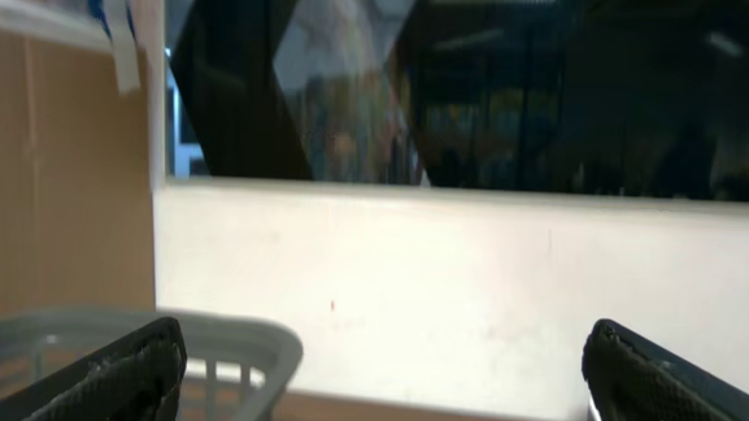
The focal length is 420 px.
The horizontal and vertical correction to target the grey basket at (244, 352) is 125 millimetres to the left and 226 millimetres down.
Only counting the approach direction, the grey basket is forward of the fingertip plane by 208 millimetres.
